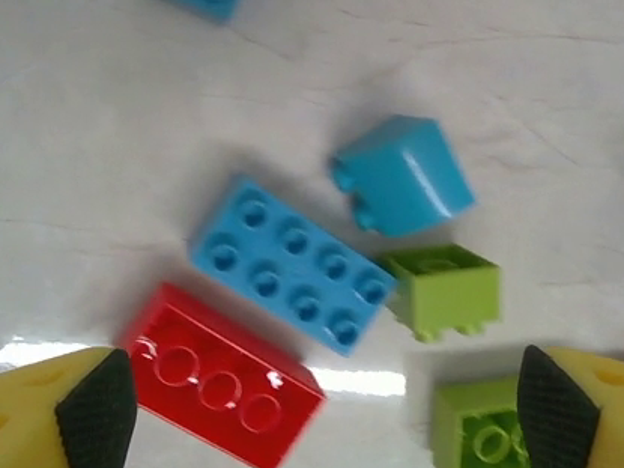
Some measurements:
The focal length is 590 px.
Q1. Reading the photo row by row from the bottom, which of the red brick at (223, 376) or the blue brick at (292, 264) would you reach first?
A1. The red brick

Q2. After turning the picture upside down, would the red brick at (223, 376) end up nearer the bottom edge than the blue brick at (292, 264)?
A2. No

